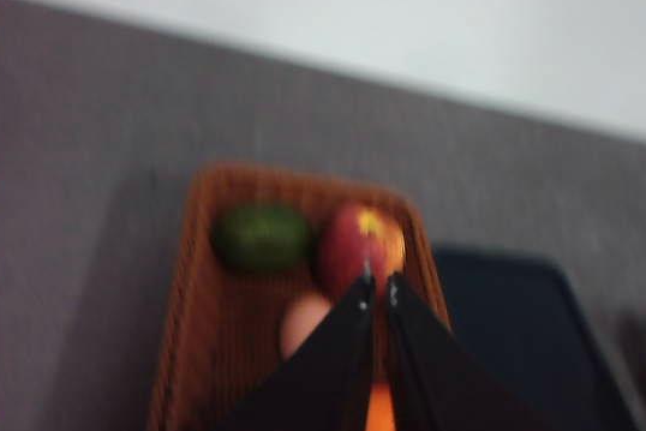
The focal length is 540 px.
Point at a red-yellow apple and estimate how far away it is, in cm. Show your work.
Location: (360, 235)
Edge pixels: (320, 250), (404, 252)
Span in the image = √((404 - 320)² + (252 - 250)²) = 84 px
True span ≈ 6.6 cm
Depth = focal length × true span / span in the image = 540 × 6.6 / 84 = 42.4 cm
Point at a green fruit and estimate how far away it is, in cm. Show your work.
Location: (253, 238)
Edge pixels: (210, 238), (312, 238)
Span in the image = 312 - 210 = 102 px
True span ≈ 7.8 cm
Depth = focal length × true span / span in the image = 540 × 7.8 / 102 = 41.3 cm
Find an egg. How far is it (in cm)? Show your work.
Location: (306, 311)
Edge pixels: (279, 343), (320, 295)
Span in the image = √((320 - 279)² + (343 - 295)²) = 63 px
True span ≈ 4.8 cm
Depth = focal length × true span / span in the image = 540 × 4.8 / 63 = 41.1 cm
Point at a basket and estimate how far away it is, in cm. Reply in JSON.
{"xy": [221, 328], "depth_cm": 40.4}
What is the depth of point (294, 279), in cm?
45.7
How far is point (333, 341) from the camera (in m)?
0.094
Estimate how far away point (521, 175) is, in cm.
73.7
